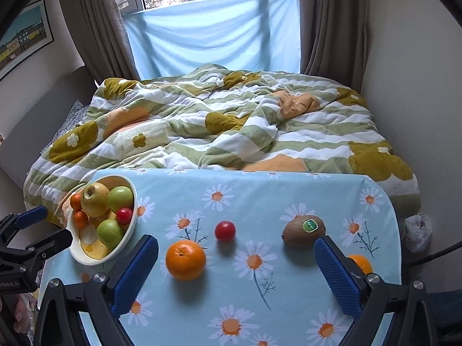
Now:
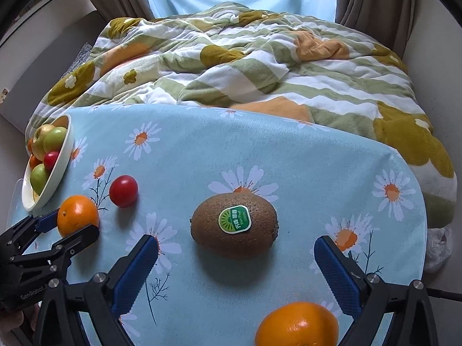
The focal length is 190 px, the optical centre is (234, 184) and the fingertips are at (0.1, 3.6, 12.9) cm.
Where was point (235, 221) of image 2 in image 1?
[311, 226]
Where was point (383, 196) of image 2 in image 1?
[366, 203]
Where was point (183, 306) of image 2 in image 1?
[286, 288]
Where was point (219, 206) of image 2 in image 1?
[299, 223]
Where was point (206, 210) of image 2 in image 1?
[294, 226]
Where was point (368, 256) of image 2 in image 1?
[367, 233]
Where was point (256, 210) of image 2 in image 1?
[316, 219]
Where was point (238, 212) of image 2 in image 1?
[310, 222]
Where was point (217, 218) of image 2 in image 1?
[302, 227]
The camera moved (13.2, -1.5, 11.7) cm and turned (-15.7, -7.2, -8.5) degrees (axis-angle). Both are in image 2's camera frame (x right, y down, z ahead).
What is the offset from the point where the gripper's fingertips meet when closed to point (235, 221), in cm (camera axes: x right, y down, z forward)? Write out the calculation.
Match in image 1: (311, 226)
Lens distortion: too large to triangulate
Estimated depth: about 12.1 cm
Right of the camera = (x - centre x) * depth / focal length = (235 - 234) * 12.1 / 190 = 0.1 cm
Down from the camera = (y - centre y) * depth / focal length = (221 - 184) * 12.1 / 190 = 2.4 cm
Offset = (right, down, depth) - fingertips = (0.1, 2.4, 12.1) - (0.1, 3.6, 12.9) = (0.0, -1.2, -0.8) cm
Would the fingertips close on that exact spot? maybe
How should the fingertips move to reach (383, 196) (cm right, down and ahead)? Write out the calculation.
Match in image 1: (366, 203)
Lens distortion: too large to triangulate
Estimated depth: about 14.3 cm
Right of the camera: about 14.6 cm
Down from the camera: about 1.1 cm
Offset = (right, down, depth) - fingertips = (14.6, 1.1, 14.3) - (0.1, 3.6, 12.9) = (14.5, -2.5, 1.4) cm
Would the fingertips close on that exact spot? no
